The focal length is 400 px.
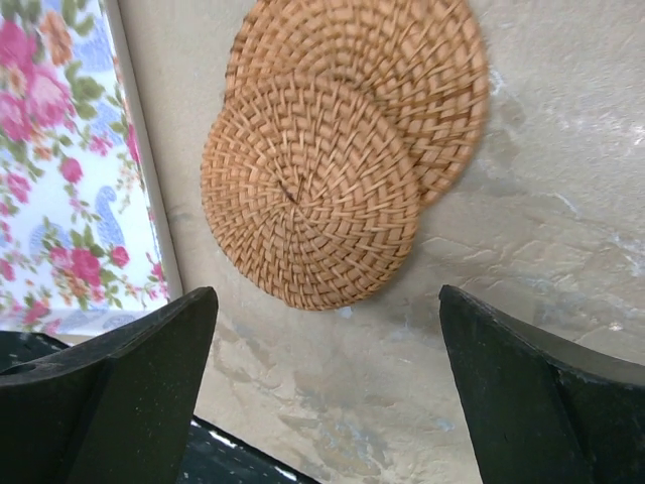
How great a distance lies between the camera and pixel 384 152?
0.480 ft

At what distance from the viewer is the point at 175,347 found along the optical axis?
0.110m

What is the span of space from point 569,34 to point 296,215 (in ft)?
0.376

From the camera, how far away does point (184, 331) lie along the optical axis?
0.117m

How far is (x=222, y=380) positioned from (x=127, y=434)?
14.6 centimetres

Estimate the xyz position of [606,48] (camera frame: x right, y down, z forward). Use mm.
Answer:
(88, -64, 125)

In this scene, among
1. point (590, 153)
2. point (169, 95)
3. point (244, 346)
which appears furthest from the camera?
point (244, 346)

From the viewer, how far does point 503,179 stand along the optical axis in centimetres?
14.6

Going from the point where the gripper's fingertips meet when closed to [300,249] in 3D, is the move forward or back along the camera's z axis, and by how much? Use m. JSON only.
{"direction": "forward", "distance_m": 0.020}

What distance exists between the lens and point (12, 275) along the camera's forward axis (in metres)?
0.270

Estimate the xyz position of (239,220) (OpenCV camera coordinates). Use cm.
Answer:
(-4.1, -1.3, 17.9)

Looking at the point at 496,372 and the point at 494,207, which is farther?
the point at 494,207

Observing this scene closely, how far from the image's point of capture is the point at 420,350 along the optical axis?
176 mm

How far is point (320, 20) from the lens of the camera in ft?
0.496

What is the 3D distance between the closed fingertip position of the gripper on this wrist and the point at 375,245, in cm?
2.9

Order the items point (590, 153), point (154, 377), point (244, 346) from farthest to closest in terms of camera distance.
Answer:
1. point (244, 346)
2. point (590, 153)
3. point (154, 377)

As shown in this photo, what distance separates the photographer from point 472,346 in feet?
0.376

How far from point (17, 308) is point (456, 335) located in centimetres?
30.0

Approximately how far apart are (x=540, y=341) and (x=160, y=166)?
183 mm

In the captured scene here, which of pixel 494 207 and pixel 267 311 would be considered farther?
pixel 267 311

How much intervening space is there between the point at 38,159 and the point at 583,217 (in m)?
0.276

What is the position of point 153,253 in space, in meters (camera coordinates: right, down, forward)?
(-0.096, 0.003, 0.214)

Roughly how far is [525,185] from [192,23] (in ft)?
0.509

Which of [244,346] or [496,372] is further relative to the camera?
[244,346]

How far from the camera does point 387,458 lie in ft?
0.649

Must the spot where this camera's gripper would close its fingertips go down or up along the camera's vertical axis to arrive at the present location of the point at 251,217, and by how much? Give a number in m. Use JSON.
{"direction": "up", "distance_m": 0.032}

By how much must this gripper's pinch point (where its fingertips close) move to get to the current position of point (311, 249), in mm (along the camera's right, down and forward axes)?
(-6, -17, 19)
